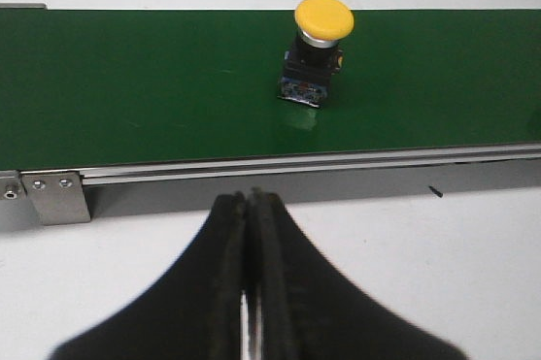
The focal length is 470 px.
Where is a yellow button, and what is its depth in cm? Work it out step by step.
Position in the image: (321, 16)
Endpoints: (295, 18), (353, 18)
Size in the image = 353 - 295 = 58 px
True size ~ 3.7 cm
Depth = focal length * true size / size in the image = 470 * 3.7 / 58 = 30.0 cm
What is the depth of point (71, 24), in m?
0.375
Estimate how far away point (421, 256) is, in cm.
36.5
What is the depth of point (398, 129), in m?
0.348
